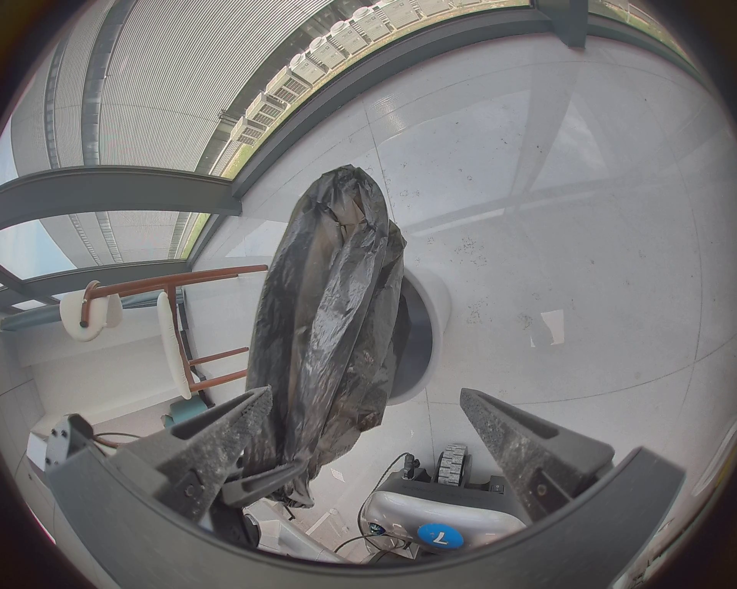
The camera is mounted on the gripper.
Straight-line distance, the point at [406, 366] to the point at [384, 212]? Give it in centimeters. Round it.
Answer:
19
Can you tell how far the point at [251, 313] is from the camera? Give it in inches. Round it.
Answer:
36
